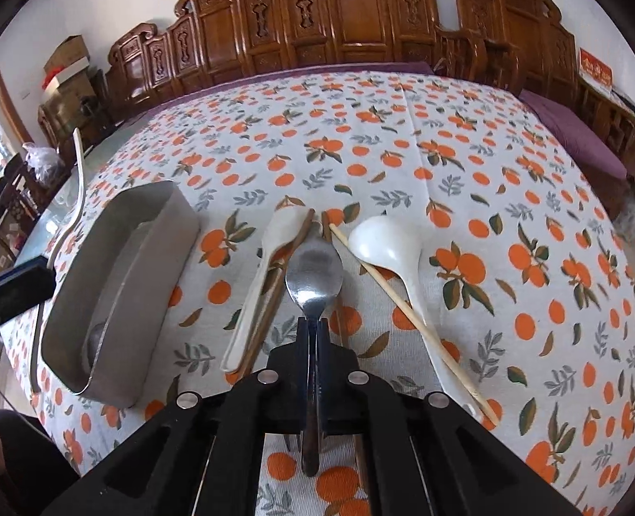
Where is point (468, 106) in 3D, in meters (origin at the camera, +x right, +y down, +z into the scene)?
(0.266, -0.266, 0.337)

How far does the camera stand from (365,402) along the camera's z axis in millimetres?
68

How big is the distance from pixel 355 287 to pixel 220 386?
118 millimetres

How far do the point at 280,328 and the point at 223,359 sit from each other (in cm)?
4.7

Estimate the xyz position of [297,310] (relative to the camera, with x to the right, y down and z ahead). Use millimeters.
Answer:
(-14, 36, 177)

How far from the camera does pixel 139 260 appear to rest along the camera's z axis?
160 millimetres

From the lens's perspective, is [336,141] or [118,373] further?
[336,141]

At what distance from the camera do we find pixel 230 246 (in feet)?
0.725

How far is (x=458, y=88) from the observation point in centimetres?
39.5

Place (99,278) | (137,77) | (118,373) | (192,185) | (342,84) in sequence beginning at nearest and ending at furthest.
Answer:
(118,373) < (99,278) < (192,185) < (342,84) < (137,77)

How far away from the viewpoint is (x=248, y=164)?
0.296 metres

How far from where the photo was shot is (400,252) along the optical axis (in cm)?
17.1

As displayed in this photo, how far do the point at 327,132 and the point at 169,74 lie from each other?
4.860 ft

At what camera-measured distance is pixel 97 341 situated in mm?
177

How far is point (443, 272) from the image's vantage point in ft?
0.577

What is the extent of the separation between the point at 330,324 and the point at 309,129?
0.274m

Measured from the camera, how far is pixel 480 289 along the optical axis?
163 millimetres

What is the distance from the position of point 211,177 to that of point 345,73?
0.424 m

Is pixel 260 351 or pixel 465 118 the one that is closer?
pixel 260 351

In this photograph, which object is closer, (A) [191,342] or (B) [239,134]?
(A) [191,342]

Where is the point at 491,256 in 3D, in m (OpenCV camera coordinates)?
(0.143, -0.002, 0.177)

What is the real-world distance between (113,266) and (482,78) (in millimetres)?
866

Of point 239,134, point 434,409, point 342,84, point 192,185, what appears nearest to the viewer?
point 434,409
